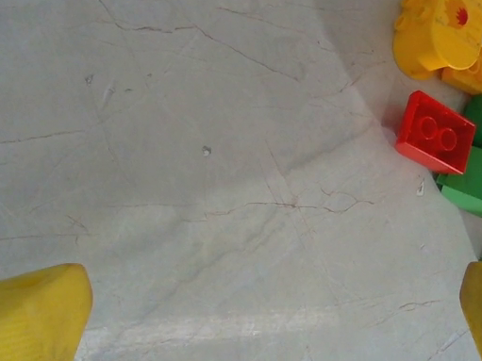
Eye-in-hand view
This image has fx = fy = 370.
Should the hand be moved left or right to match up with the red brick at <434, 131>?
right
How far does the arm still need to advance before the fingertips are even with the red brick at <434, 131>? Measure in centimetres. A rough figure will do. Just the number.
12
